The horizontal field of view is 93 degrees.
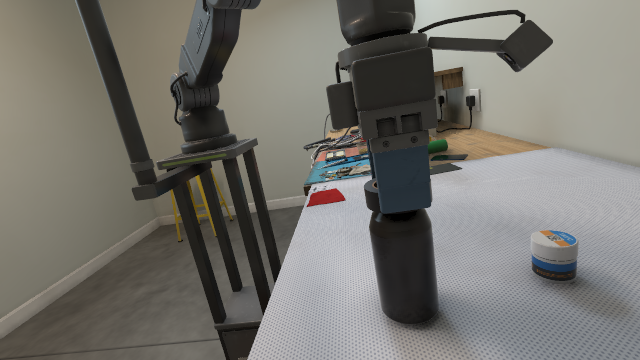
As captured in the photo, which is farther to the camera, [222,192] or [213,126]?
[222,192]

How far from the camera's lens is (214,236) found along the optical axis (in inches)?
105.65

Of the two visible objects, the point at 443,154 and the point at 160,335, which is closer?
the point at 443,154

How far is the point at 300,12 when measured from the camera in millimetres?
2619

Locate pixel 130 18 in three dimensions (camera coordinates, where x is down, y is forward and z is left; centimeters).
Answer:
(-144.7, 274.1, 169.8)

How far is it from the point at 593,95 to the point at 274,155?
2.558 meters

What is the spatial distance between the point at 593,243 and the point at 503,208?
5.24 inches

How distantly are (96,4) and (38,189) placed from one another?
2.269 meters

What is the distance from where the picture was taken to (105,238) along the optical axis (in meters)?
2.562

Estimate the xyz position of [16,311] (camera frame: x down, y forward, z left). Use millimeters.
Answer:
(791, 1841, 1827)

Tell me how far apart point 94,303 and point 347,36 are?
2411 millimetres

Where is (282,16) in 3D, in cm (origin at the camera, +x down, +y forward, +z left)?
(-141.0, 263.8, 32.3)

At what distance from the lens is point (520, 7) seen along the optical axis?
2.659 feet

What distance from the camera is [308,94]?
2.794 m

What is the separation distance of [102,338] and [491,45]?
206.4 cm

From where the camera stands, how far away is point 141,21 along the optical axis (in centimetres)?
274.0

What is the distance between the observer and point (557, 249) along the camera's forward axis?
0.287m

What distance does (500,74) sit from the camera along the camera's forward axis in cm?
96.5

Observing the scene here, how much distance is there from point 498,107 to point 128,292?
2306 millimetres

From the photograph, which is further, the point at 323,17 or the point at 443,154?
the point at 323,17

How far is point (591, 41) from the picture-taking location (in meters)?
0.601

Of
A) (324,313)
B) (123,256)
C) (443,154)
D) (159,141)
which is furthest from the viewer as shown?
(159,141)

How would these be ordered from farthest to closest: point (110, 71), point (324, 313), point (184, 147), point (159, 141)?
point (159, 141), point (184, 147), point (110, 71), point (324, 313)
